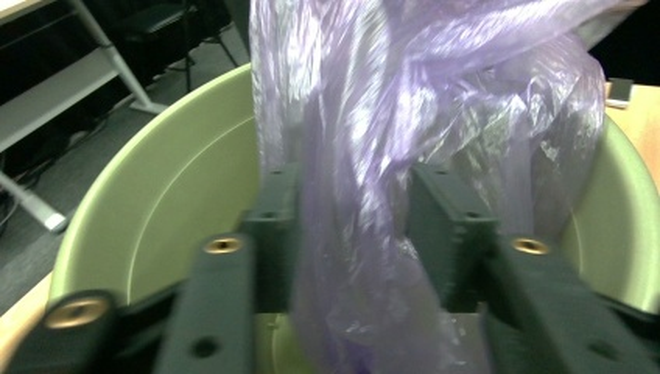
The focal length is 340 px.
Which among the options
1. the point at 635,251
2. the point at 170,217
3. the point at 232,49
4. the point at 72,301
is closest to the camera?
the point at 72,301

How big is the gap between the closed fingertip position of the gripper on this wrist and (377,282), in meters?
0.030

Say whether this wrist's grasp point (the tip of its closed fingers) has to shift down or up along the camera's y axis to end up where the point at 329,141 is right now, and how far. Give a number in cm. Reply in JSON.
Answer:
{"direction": "up", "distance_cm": 2.6}

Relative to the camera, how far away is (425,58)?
136 mm

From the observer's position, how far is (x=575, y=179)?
11.1 centimetres

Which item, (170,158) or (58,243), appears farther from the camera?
(58,243)

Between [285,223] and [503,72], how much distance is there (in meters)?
0.105

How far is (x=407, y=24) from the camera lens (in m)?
0.145

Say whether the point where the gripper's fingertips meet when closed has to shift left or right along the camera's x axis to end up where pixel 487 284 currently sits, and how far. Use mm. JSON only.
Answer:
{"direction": "right", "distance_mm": 25}

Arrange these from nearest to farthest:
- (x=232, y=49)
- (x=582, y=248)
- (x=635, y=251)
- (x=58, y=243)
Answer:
1. (x=635, y=251)
2. (x=582, y=248)
3. (x=58, y=243)
4. (x=232, y=49)

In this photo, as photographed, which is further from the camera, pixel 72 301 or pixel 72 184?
pixel 72 184

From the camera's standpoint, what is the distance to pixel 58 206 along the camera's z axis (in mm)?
1510

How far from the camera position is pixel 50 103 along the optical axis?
1580 millimetres

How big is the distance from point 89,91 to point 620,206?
6.964ft

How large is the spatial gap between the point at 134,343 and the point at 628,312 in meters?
0.092

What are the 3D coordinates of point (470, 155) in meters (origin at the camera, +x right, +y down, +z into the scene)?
(0.051, -0.012, 0.121)

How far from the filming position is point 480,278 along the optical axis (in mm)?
77

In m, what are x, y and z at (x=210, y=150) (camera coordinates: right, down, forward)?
(-0.074, -0.023, 0.209)

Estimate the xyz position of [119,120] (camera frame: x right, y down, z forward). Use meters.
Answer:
(-1.212, -0.382, 1.926)

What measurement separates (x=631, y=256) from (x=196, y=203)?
0.650 feet

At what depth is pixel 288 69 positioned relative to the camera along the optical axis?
14.9 centimetres

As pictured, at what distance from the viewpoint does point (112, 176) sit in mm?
160

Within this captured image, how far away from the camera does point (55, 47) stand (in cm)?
163.7

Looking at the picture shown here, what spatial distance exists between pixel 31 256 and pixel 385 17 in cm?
174.0

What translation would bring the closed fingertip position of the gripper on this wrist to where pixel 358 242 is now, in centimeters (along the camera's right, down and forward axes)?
(0.1, 1.3, 1.2)

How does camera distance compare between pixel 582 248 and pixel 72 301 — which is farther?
pixel 582 248

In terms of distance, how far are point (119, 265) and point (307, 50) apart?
0.415 feet
